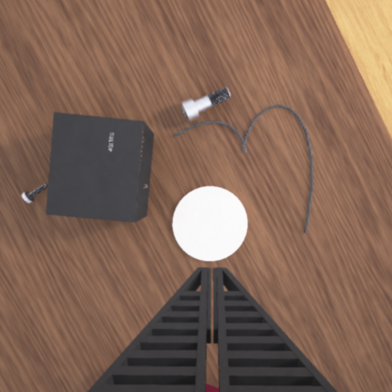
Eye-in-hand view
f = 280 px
(1) Okay, the box near (99, 167) versus the point at (103, 74): which one's closer to the camera?
Solution: The box near (99, 167) is closer to the camera.
(2) How far is the bolt near (203, 103) from where the picture was taken?
Solution: Looks like 32.5 cm.
(3) Estimate how far the bolt near (203, 103) lies from the coaster near (210, 223) in the physical scene.
Solution: Somewhere around 14.0 cm.
(4) how far away is the coaster near (210, 223) from the camera in this shot
Solution: 34.4 cm from the camera.
(5) depth from camera for the point at (125, 184)
Solution: About 28.2 cm from the camera.
